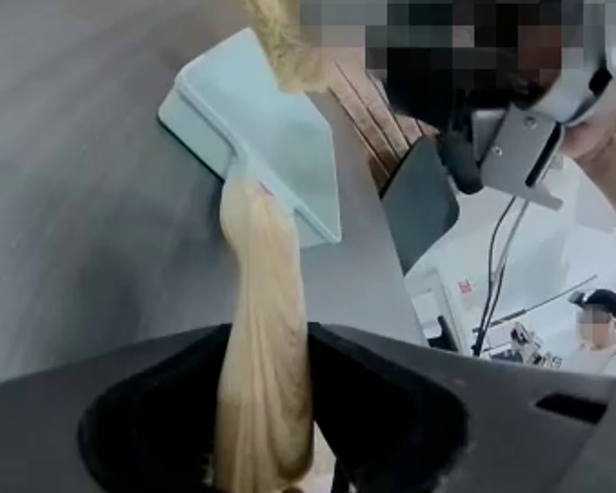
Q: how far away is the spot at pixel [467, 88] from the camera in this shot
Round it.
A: Roughly 0.13 m from the viewpoint.
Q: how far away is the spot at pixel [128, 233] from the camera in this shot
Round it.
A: Roughly 0.10 m from the viewpoint.
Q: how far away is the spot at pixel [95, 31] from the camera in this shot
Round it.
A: Roughly 0.10 m from the viewpoint.
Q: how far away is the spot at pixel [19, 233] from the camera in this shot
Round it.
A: Roughly 0.06 m from the viewpoint.
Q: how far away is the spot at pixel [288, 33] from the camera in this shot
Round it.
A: Roughly 0.11 m from the viewpoint.
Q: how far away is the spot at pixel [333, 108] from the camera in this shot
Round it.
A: Roughly 0.62 m from the viewpoint.
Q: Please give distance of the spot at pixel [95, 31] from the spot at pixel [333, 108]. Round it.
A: 0.60 m
